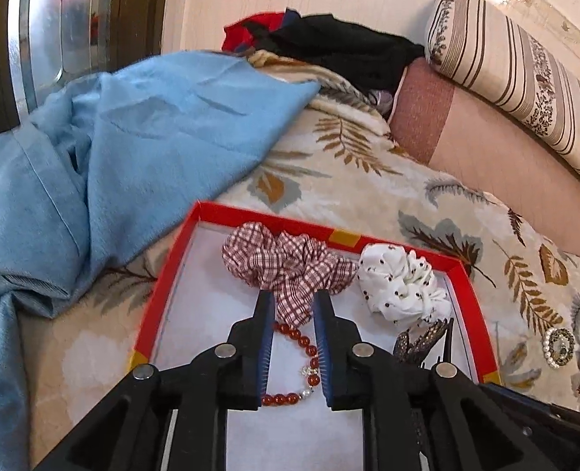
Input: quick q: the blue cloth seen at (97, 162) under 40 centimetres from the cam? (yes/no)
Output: Yes
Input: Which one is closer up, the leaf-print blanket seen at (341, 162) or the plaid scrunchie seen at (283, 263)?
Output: The plaid scrunchie
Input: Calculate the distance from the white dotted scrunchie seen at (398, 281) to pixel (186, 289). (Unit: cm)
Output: Approximately 15.7 centimetres
